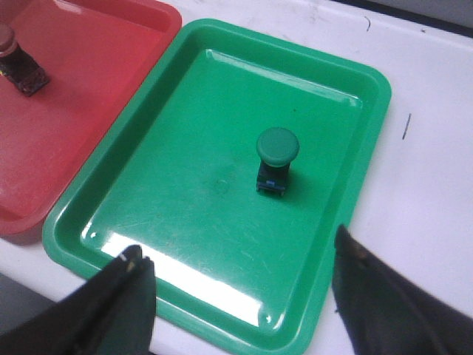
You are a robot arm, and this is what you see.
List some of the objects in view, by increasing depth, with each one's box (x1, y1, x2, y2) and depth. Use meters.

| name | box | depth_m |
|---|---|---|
| green push button | [256, 127, 299, 167] | 0.318 |
| green tray | [44, 19, 390, 355] | 0.345 |
| red tray | [0, 0, 181, 234] | 0.472 |

